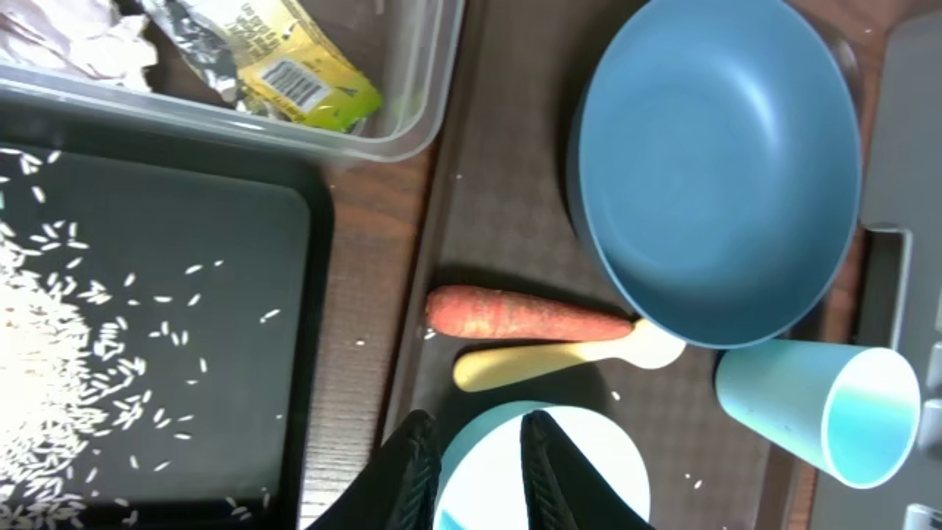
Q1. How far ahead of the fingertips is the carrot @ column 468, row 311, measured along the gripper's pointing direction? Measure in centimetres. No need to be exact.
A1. 14 centimetres.

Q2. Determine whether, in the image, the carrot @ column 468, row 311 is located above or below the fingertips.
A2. Above.

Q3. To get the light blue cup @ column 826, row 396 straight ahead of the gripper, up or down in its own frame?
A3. Down.

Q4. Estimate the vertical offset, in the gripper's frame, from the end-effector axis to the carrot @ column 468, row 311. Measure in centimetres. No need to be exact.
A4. Down: 5 centimetres.

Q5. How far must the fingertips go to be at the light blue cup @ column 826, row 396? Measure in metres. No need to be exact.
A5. 0.24 metres.

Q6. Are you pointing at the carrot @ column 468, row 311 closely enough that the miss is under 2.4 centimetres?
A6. No.

